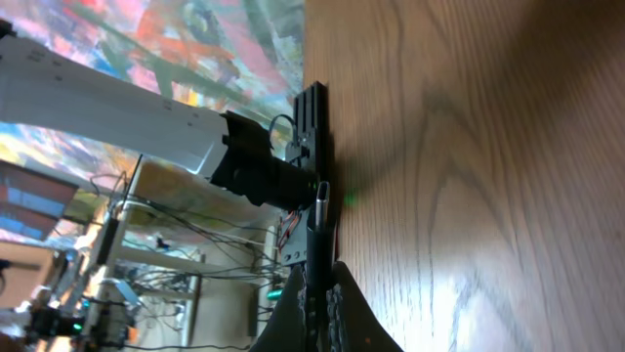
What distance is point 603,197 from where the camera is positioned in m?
0.23

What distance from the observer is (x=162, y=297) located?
246.1 centimetres

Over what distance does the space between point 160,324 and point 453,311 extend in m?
3.22

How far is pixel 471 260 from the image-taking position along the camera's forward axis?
0.28m

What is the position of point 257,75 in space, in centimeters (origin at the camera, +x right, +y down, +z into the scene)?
(-17.2, -32.4, 104.2)

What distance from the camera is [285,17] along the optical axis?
85.4 centimetres

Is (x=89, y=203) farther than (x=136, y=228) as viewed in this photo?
No

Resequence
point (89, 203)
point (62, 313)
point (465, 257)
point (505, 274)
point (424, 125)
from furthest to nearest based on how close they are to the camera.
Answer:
point (89, 203)
point (62, 313)
point (424, 125)
point (465, 257)
point (505, 274)

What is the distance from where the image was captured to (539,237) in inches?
9.73

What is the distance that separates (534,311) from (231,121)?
12.96 inches

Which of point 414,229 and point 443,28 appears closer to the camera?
point 414,229

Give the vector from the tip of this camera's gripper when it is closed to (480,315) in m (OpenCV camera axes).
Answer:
(0.141, 0.081, 0.164)

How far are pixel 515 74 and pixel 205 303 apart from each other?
2.58 meters

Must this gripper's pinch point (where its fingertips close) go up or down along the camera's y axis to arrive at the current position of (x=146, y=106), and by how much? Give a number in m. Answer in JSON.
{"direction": "up", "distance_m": 0.100}

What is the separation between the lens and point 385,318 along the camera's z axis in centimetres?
32.0

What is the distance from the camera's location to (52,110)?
257 mm

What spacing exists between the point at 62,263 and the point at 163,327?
1.07 meters

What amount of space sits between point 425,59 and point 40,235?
275.1 cm

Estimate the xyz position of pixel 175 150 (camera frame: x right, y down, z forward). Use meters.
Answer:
(-0.134, -0.024, 0.316)

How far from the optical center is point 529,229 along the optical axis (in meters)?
0.25

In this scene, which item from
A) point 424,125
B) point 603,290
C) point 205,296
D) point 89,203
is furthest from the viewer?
point 205,296

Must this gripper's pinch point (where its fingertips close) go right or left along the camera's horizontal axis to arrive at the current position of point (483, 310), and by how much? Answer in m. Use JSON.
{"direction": "right", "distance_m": 0.143}

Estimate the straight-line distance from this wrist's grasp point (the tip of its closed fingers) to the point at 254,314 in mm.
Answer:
2048

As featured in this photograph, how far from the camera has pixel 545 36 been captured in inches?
11.69

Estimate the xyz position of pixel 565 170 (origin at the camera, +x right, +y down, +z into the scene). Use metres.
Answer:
(0.203, -0.003, 0.249)

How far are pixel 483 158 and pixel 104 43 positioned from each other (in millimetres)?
1081

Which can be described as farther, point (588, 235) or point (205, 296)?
point (205, 296)
